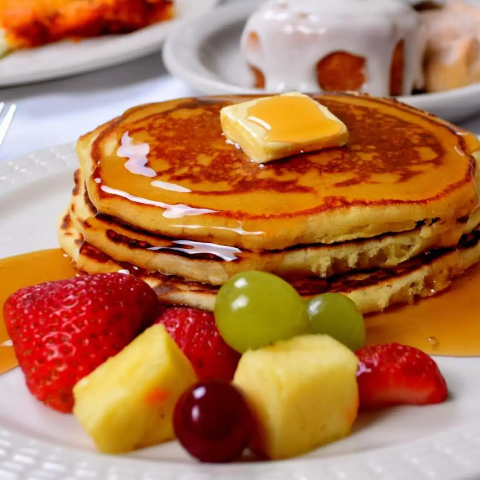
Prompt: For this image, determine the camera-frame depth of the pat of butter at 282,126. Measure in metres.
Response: About 0.439m.

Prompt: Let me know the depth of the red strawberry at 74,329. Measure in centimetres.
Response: The camera is 38.0cm from the red strawberry at 74,329.

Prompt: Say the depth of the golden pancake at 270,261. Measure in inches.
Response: About 16.1in from the camera.

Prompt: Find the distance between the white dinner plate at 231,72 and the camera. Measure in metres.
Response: That's 0.619m.

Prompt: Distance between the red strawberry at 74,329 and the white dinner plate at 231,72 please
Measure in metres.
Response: approx 0.257m

